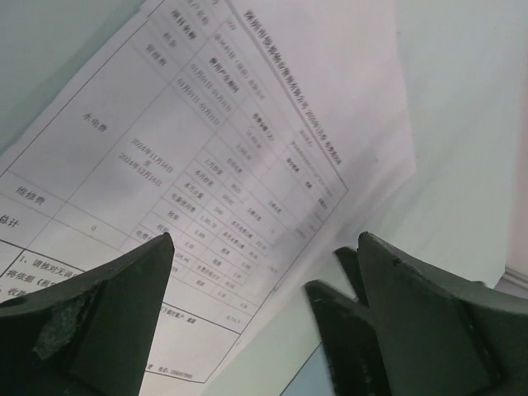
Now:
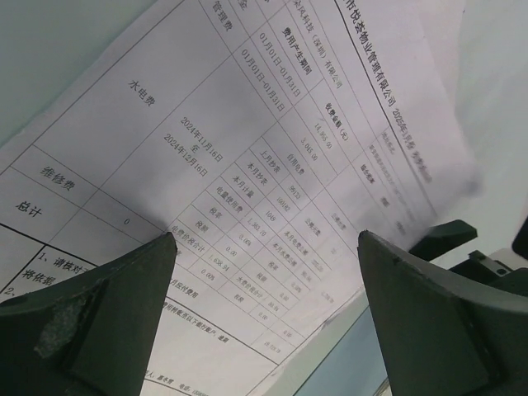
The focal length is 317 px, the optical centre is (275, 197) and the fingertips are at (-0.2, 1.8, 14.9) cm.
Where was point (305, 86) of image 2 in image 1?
[235, 102]
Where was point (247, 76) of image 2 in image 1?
[185, 100]
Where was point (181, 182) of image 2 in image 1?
[139, 192]
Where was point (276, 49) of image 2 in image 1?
[207, 75]
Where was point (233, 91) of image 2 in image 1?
[174, 113]
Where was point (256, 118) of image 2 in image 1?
[197, 133]
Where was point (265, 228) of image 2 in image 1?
[215, 221]
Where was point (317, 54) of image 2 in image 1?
[241, 76]
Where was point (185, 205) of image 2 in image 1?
[145, 212]
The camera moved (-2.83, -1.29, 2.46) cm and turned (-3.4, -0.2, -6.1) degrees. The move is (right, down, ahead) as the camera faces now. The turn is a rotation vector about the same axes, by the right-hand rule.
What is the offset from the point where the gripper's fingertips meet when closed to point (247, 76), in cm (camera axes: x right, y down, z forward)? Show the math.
In image 1: (185, 100)
Lens distortion: small
With the camera's turn undone = (185, 100) rotated by (3.4, 0.2, 6.1) degrees = (196, 70)
Disparity in x = 196 - 247 = -51 px
Pixels from centre = 196 - 275 = -79 px
Depth = (focal length · move right - pixels from centre · move ahead) / disparity = (317 · (-2.83) - (-79) · 2.46) / (-51) = (-897.11 - (-194.34)) / (-51) = -702.77 / (-51) = 13.8 cm
Right of the camera = (x - centre x) · depth / focal length = (247 - 275) · 13.8 / 317 = -1.2 cm
Down from the camera = (y - centre y) · depth / focal length = (76 - 197) · 13.8 / 317 = -5.3 cm
Offset = (right, down, depth) - fingertips = (-1.2, -5.3, 13.8) - (-0.2, 1.8, 14.9) = (-1.0, -7.1, -1.1) cm
Between the fingers? no
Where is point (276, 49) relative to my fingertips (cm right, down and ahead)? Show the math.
In image 1: (207, 75)
Lens distortion: small
With the camera's turn undone = (207, 75) rotated by (3.4, 0.2, 6.1) degrees = (221, 46)
Disparity in x = 221 - 276 = -55 px
Pixels from centre = 221 - 275 = -54 px
Depth = (focal length · move right - pixels from centre · move ahead) / disparity = (317 · (-2.83) - (-54) · 2.46) / (-55) = (-897.11 - (-132.84)) / (-55) = -764.27 / (-55) = 13.9 cm
Right of the camera = (x - centre x) · depth / focal length = (276 - 275) · 13.9 / 317 = 0.0 cm
Down from the camera = (y - centre y) · depth / focal length = (49 - 197) · 13.9 / 317 = -6.5 cm
Offset = (right, down, depth) - fingertips = (0.0, -6.5, 13.9) - (-0.2, 1.8, 14.9) = (0.2, -8.3, -1.0) cm
Between the fingers? no
